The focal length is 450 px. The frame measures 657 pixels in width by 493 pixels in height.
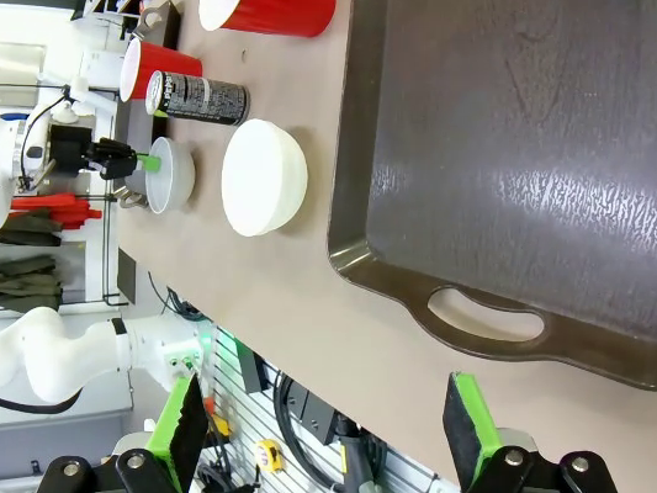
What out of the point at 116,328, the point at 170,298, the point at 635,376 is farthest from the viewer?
the point at 170,298

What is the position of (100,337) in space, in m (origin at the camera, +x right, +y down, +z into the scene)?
(-0.475, 0.188, 0.837)

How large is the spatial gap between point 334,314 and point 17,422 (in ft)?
13.291

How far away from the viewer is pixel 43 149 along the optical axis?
20.06 inches

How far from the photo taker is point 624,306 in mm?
211

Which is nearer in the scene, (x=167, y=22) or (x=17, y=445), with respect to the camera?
(x=167, y=22)

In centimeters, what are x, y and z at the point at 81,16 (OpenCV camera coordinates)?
(-209.9, -200.3, 308.4)

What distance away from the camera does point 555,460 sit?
23.8cm

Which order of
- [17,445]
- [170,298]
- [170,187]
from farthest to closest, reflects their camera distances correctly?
[17,445] → [170,298] → [170,187]

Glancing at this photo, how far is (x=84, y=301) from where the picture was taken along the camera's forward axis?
141.07 inches

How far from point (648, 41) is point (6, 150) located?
2.237 feet

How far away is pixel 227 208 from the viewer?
0.455 metres

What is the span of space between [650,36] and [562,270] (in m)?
0.150

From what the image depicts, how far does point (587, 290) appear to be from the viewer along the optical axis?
229mm

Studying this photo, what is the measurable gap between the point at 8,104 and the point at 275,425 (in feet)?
12.456

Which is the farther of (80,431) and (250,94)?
(80,431)

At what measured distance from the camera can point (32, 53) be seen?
299.6 cm

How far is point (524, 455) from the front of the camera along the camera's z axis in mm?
89

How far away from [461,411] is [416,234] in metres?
0.223

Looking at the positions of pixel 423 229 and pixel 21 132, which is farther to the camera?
pixel 21 132

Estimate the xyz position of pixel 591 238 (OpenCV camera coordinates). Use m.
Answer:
(0.151, -0.005, 0.227)

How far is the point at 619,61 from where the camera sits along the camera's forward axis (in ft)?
0.665

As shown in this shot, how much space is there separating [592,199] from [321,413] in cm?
51.9
